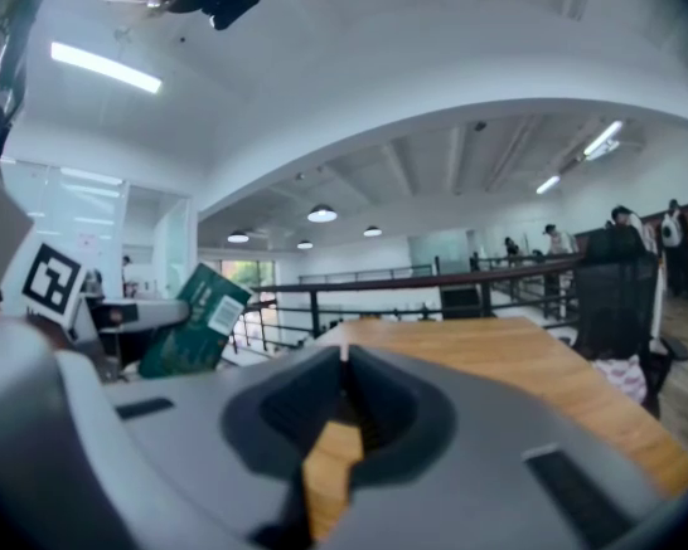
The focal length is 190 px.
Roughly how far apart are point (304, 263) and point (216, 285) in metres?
7.883

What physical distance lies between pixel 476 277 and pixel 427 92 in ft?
4.557

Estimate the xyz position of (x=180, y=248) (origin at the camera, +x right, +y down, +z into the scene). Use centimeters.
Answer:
(-246.8, -34.3, 233.1)

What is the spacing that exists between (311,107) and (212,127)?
2.310m

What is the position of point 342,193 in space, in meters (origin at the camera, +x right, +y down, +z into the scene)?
(-0.059, -2.517, 5.487)

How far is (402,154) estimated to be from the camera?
12.560ft

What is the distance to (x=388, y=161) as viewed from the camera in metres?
4.058

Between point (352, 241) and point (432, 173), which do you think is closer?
point (432, 173)

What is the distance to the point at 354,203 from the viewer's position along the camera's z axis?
626.5 centimetres

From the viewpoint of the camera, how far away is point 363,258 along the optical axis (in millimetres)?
7004

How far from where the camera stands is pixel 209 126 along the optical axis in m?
2.256

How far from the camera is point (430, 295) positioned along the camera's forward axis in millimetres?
5889

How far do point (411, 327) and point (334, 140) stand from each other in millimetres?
1497

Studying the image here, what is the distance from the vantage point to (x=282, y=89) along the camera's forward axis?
1.631m

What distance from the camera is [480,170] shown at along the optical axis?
4087 millimetres

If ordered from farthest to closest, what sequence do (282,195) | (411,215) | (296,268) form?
(296,268) > (411,215) > (282,195)

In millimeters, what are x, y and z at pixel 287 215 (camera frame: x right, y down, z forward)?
(-2210, -2298, 7019)

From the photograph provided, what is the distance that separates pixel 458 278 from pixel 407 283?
32.4 centimetres

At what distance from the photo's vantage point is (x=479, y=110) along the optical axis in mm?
876

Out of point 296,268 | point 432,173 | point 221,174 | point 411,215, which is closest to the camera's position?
point 221,174

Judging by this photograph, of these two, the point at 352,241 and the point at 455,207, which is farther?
the point at 352,241

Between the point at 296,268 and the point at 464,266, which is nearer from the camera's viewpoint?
the point at 464,266

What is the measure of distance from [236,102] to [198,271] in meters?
3.415
